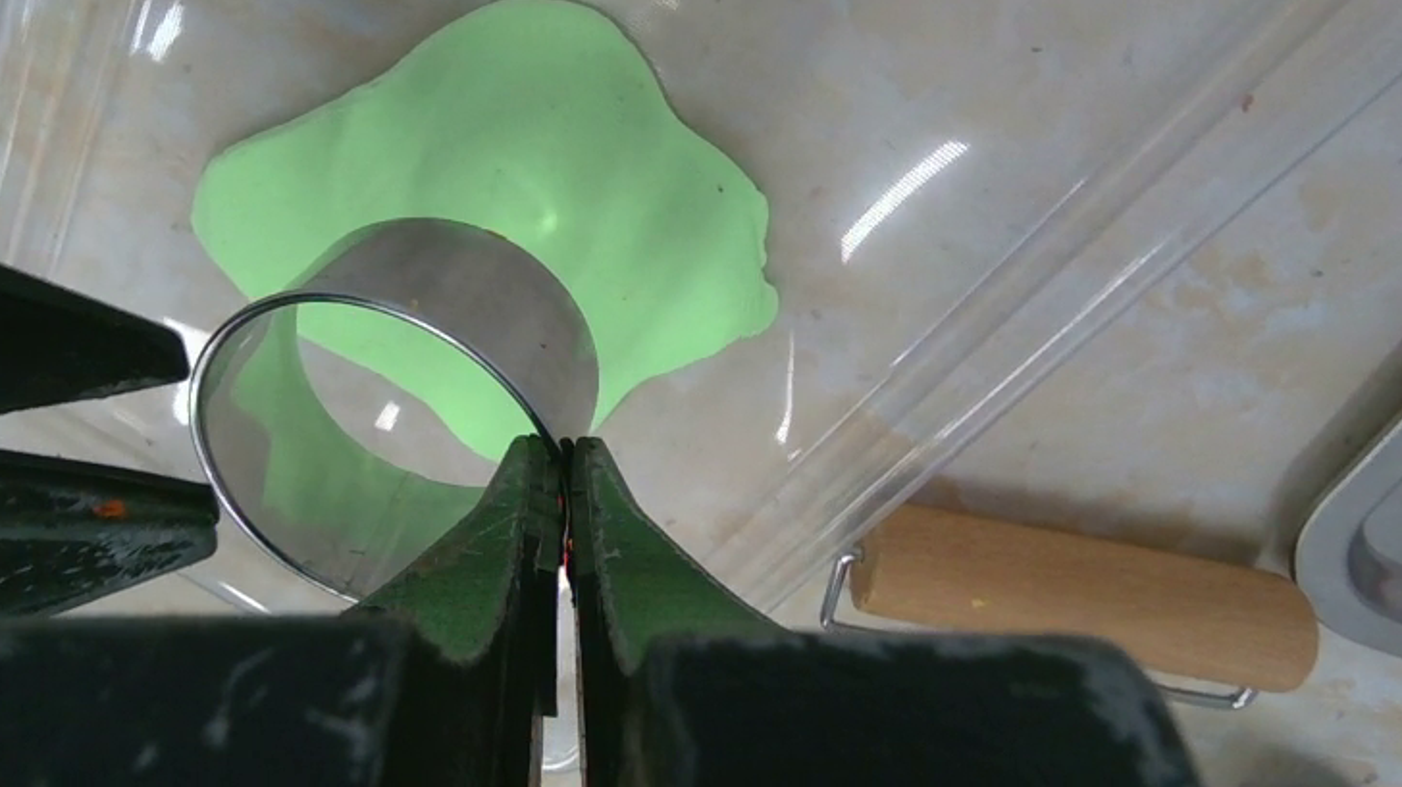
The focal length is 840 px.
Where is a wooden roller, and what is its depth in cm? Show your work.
Position in the image: (963, 572)
Opposite edges: (863, 552), (1316, 642)
Apparent size = √((1316 - 863)² + (642 - 552)²) = 462 px
True size ≈ 10.8 cm
Depth = focal length × true size / apparent size = 840 × 10.8 / 462 = 19.6 cm
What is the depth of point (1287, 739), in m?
0.246
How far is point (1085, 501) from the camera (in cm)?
22.1
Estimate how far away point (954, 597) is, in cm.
20.8
